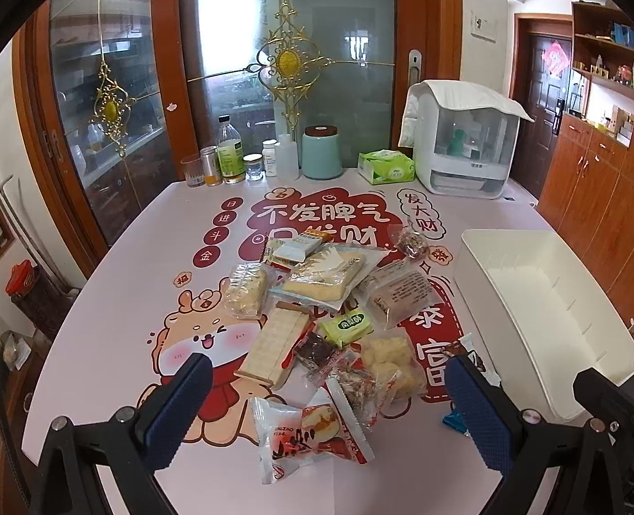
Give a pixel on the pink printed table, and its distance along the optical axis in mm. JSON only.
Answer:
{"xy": [148, 261], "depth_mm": 501}

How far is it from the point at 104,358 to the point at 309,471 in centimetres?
35.3

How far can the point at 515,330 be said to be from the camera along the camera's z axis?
259mm

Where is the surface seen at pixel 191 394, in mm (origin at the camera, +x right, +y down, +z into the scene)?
(-46, 49, 84)

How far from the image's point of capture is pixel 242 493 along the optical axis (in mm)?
201

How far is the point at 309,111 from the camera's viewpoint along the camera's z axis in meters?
0.729

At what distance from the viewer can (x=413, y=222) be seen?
1.845 ft

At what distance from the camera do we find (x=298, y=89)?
2.218ft

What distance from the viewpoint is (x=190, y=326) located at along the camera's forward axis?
375mm

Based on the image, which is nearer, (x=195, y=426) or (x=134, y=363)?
(x=195, y=426)

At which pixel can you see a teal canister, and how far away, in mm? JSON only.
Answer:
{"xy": [322, 153], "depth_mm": 687}

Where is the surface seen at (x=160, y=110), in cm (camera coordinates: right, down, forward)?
(-53.3, -50.9, 73.2)

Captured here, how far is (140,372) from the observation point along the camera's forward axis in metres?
0.310

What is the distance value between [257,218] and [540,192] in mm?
3105

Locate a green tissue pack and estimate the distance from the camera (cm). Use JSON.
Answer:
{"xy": [386, 167], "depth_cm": 67.6}

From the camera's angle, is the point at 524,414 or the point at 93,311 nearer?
the point at 524,414

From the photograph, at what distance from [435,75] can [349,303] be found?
2.292ft

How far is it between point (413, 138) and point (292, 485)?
0.794 meters

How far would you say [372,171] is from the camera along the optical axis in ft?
2.224

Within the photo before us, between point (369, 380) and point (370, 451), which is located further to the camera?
point (369, 380)

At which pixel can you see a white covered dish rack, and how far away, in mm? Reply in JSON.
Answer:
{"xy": [467, 144], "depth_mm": 570}
